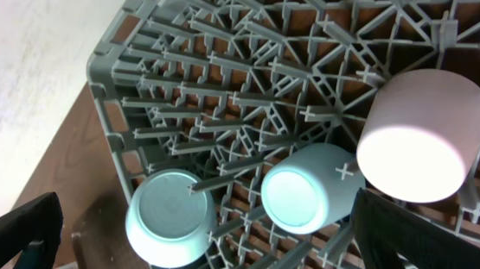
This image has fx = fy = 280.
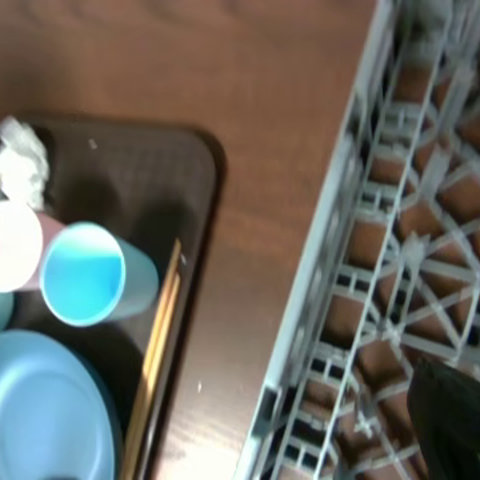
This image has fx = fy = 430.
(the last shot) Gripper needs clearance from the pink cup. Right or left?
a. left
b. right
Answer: b. right
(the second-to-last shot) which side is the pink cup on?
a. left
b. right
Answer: b. right
